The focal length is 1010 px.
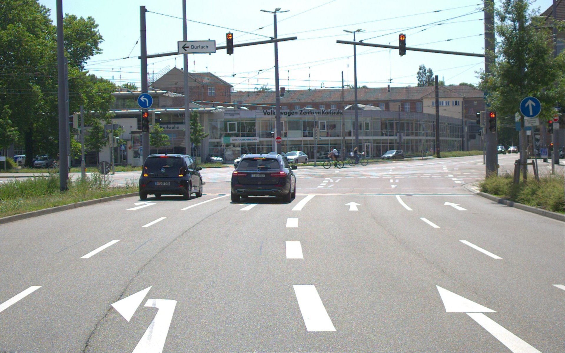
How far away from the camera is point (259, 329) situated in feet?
29.3

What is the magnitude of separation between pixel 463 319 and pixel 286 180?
2096 cm

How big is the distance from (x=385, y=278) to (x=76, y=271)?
4.01 metres

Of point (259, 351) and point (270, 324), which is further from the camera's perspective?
point (270, 324)

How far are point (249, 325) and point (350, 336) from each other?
3.40 feet

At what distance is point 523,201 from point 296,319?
2029cm

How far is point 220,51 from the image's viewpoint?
39.8 meters

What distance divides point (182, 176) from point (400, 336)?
23.7 m

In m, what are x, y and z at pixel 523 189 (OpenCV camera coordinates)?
(7.26, 0.47, 30.16)

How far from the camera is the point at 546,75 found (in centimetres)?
3138

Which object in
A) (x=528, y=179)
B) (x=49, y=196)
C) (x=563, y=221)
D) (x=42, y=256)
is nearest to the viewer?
(x=42, y=256)

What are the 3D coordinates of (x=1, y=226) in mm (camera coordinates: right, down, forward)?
(-5638, 1085, 20363)

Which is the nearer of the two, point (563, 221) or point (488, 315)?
point (488, 315)

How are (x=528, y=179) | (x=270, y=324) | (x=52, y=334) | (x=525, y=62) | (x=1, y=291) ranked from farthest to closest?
(x=528, y=179)
(x=525, y=62)
(x=1, y=291)
(x=270, y=324)
(x=52, y=334)

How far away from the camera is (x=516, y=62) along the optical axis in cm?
3083

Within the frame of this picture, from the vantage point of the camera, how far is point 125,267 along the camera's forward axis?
44.8 ft

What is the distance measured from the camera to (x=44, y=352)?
782 centimetres

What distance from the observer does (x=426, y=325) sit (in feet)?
30.1

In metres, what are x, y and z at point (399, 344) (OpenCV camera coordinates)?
(0.97, 1.39, 8.24)

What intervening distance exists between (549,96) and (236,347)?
25.4 m

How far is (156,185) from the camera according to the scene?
31.8m

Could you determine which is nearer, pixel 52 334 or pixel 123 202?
pixel 52 334

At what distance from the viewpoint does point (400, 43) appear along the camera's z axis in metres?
40.2
